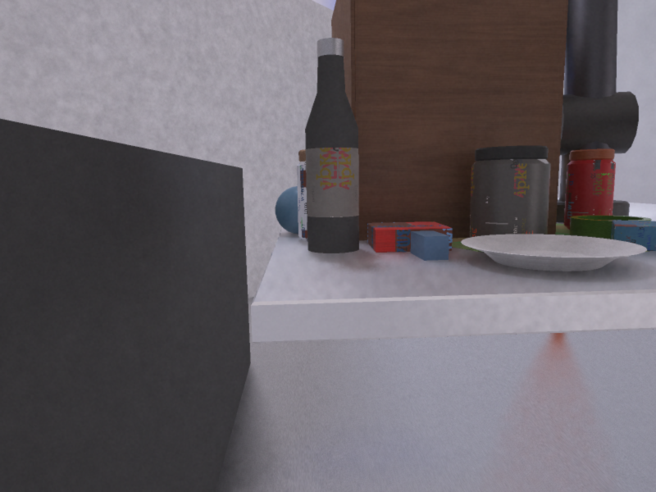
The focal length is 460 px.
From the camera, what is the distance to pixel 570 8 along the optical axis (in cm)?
80.2

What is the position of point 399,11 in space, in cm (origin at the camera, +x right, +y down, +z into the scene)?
(8.9, -29.3, 57.4)

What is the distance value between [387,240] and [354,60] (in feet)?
0.796

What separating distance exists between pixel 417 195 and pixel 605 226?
236 millimetres

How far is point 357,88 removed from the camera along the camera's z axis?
1.914ft

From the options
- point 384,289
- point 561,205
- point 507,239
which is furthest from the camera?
point 561,205

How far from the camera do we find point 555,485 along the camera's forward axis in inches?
55.28

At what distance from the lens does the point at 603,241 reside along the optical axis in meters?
0.458

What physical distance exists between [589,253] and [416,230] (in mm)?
170

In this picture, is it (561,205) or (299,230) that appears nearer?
(299,230)

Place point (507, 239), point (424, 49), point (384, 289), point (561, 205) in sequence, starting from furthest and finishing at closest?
1. point (561, 205)
2. point (424, 49)
3. point (507, 239)
4. point (384, 289)

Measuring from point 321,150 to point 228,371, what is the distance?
1367 mm

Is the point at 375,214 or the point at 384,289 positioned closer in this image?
the point at 384,289

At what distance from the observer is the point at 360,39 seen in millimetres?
575

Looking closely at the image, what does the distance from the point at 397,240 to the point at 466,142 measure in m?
0.192

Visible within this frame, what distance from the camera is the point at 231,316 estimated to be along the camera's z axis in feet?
5.902

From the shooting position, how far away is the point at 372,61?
580 millimetres

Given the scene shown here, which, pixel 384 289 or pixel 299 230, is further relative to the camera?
pixel 299 230

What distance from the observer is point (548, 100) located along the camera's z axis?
60.4cm

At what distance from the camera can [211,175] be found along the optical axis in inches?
57.38

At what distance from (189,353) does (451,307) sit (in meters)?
0.945

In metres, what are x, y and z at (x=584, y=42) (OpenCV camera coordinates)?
(0.434, -0.345, 0.780)

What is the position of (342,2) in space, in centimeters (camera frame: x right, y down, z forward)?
(2.1, -34.8, 65.9)
